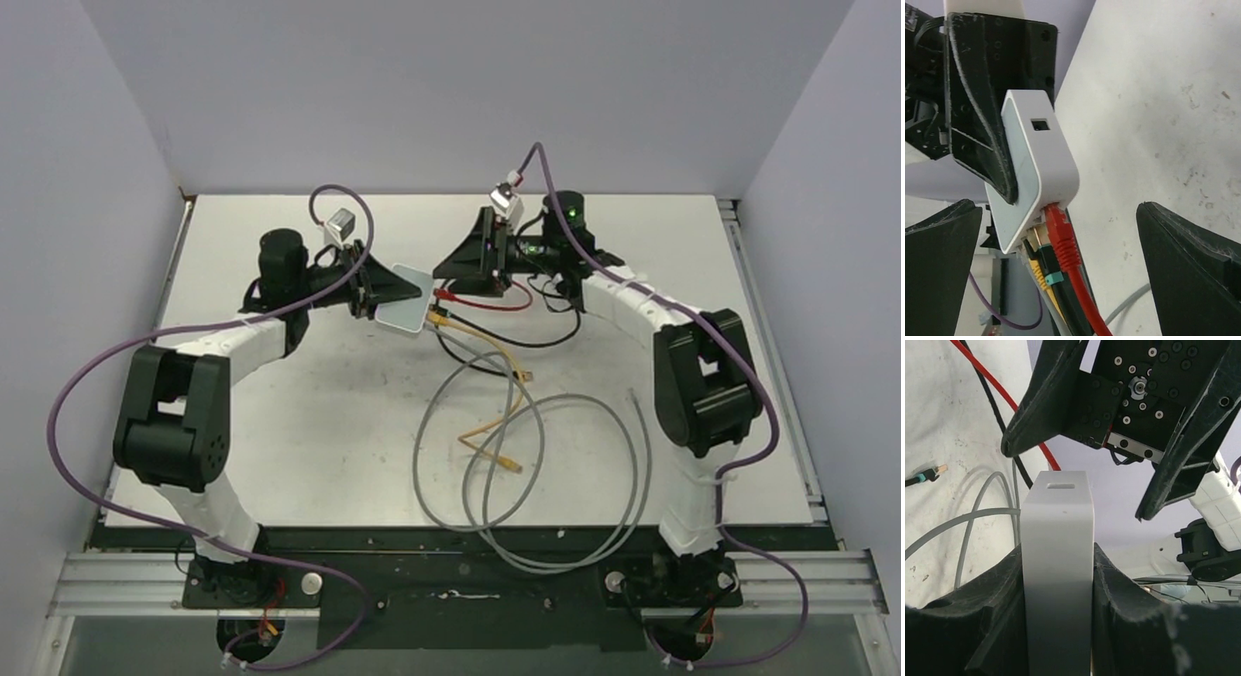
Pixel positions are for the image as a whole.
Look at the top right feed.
<question>Quick one: lateral offset from the jaws to the switch at (x=1038, y=174)?</question>
<answer>Should be 9 millimeters to the left.</answer>
<question>Is the yellow plug at (x=1037, y=269) left or right of the gripper, and by how much?</question>
<answer>13 millimeters to the left, more or less.</answer>
<question>What depth would a depth sensor at the camera report for the switch at (x=1038, y=174)?</question>
<answer>The switch at (x=1038, y=174) sits about 150 millimeters away.</answer>
